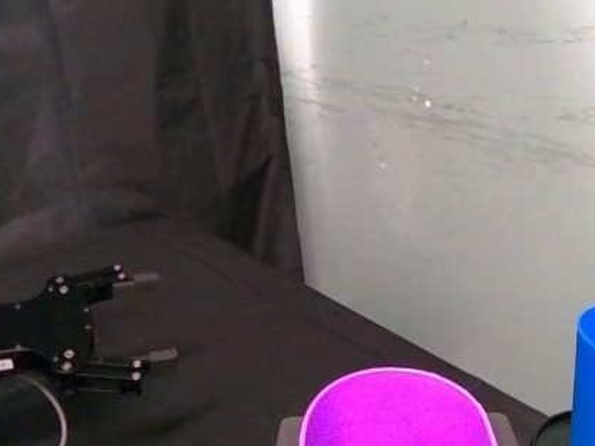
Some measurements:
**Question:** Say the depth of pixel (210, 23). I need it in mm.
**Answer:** 904 millimeters

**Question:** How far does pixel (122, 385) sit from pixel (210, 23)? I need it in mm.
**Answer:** 668 millimeters

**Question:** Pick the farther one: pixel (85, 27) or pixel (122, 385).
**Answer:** pixel (85, 27)

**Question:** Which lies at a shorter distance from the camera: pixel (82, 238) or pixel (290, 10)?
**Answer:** pixel (82, 238)

